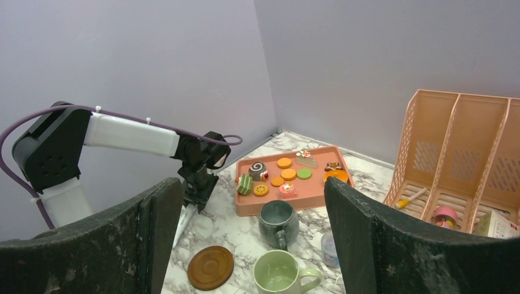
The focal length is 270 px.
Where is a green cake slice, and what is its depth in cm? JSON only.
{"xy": [244, 180], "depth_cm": 79.2}
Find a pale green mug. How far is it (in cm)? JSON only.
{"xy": [278, 275], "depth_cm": 54.4}
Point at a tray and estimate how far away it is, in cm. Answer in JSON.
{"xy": [309, 199], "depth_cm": 71.7}
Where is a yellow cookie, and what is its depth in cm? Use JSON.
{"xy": [260, 190], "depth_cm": 78.2}
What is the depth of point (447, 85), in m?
0.610
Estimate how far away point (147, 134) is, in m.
0.507
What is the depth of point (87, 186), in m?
0.725
